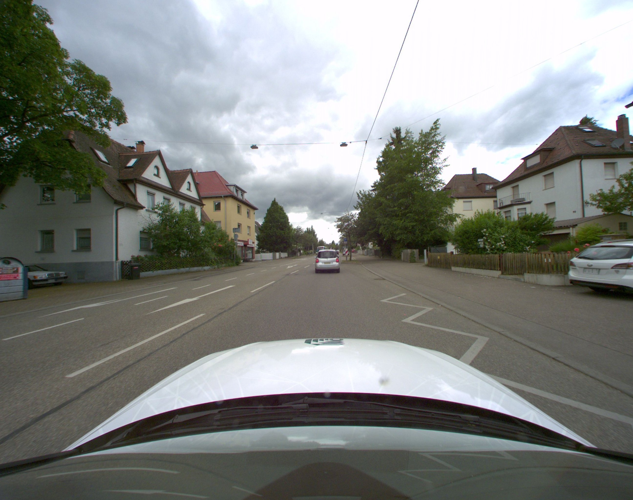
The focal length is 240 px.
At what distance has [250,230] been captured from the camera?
130 feet

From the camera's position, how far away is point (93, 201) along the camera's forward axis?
15.6m

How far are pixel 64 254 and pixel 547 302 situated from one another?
966 inches

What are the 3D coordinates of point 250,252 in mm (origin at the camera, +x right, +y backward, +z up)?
(-12185, -40977, -674)

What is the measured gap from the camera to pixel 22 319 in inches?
265

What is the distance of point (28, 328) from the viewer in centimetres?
570

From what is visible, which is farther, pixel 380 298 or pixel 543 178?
pixel 543 178

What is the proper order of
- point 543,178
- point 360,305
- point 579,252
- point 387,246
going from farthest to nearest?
point 387,246 → point 543,178 → point 579,252 → point 360,305

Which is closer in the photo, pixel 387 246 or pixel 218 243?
pixel 218 243

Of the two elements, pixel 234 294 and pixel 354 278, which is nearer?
pixel 234 294

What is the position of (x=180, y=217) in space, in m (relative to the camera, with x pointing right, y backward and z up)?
(-10.68, -18.00, 2.34)

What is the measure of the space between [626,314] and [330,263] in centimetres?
1182

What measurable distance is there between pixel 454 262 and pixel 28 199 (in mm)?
27803

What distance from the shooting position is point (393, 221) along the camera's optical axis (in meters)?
23.1

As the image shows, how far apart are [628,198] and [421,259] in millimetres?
13098

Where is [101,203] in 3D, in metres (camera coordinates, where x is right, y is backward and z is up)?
(-14.34, -15.47, 2.87)

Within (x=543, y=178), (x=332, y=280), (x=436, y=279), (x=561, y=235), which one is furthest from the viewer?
(x=543, y=178)

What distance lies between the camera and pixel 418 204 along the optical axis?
21.7 metres

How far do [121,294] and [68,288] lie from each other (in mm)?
6438

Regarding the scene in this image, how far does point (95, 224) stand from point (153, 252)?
4.00 meters

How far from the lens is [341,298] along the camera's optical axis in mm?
7385

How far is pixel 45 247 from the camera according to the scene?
16.0 metres

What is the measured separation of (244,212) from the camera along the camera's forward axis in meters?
37.3
